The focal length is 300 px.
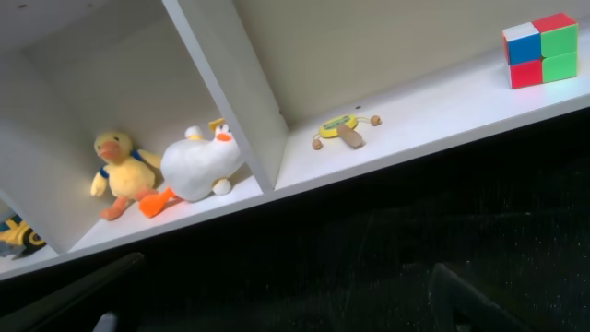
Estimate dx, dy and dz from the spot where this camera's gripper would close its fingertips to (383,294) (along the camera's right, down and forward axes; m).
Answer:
(0.080, 0.082, 0.170)

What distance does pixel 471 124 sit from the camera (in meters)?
0.28

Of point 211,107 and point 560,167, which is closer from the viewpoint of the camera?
point 560,167

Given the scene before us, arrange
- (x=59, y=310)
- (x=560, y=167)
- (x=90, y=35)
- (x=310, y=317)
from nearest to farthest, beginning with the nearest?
1. (x=59, y=310)
2. (x=310, y=317)
3. (x=560, y=167)
4. (x=90, y=35)

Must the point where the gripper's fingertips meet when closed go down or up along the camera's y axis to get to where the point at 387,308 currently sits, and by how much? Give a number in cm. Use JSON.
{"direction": "down", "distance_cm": 8.8}

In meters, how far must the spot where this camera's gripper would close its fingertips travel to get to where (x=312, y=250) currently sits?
0.26

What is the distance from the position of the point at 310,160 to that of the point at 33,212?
361 mm

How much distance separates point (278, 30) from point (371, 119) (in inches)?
7.25

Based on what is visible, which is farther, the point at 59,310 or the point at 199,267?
the point at 199,267

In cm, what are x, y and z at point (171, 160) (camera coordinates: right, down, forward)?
(-14.4, -1.0, 35.7)

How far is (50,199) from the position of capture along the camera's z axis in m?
0.41

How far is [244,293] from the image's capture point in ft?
1.11

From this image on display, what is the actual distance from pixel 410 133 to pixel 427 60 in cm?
18.6

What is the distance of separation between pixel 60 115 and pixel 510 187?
60.2cm

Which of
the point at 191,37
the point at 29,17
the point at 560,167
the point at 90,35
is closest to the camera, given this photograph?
the point at 191,37

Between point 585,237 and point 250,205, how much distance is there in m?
0.30

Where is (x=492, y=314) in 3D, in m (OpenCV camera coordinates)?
(0.045, 0.033, 0.068)

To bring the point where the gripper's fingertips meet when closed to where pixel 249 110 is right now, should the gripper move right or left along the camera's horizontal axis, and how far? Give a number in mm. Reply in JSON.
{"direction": "left", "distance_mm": 48}

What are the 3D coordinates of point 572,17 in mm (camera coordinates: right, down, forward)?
(370, -202, 400)

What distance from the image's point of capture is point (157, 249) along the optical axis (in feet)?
1.64

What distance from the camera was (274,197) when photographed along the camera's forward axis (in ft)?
1.08

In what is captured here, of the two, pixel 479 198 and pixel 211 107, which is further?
pixel 211 107

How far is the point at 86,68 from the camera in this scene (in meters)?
0.44

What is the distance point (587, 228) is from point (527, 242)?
0.04 m

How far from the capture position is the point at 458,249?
0.909ft

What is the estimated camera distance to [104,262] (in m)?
0.53

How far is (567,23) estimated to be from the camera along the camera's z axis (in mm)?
270
